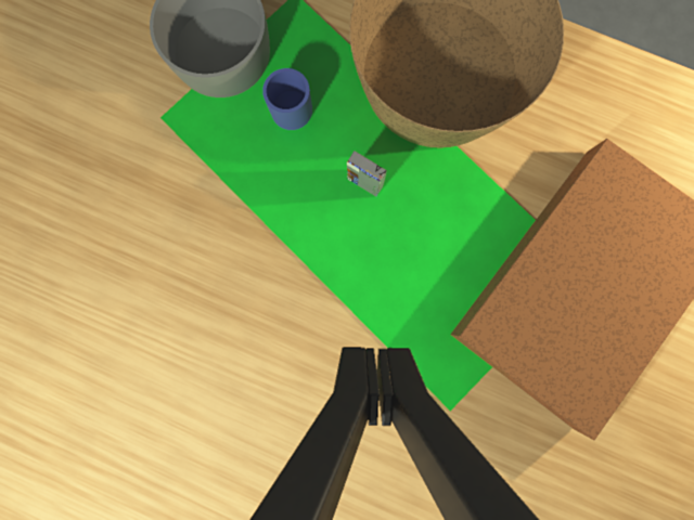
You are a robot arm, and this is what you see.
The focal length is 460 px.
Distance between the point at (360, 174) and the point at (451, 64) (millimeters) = 175 mm
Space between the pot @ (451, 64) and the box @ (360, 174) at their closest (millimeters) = 45 mm
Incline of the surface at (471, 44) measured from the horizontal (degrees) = 0°
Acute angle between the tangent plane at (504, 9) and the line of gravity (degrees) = 12°
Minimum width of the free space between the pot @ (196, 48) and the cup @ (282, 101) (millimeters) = 23 mm
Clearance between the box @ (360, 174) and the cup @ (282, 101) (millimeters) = 72 mm
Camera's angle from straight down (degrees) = 6°
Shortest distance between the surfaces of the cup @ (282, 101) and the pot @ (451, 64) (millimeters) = 50 mm
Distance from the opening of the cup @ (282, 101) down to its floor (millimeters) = 40 mm
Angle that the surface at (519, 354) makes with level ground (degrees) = 0°
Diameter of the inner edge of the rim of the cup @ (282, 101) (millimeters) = 40 mm
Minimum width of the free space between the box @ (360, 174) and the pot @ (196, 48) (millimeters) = 142 mm
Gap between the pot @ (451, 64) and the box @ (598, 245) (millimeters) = 85 mm
